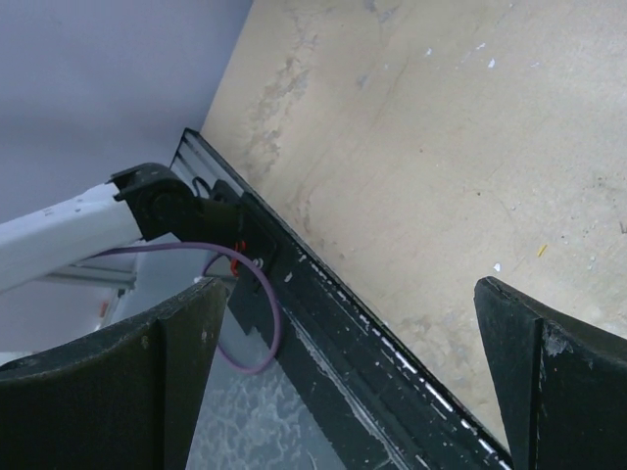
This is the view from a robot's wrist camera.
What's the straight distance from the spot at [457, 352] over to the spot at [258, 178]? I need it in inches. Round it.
around 14 in
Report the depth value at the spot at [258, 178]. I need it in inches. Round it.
around 22 in
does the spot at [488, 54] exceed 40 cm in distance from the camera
no
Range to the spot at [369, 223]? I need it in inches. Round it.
around 16 in
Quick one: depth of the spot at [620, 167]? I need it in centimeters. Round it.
around 24 cm
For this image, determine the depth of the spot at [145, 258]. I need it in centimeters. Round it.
around 81 cm
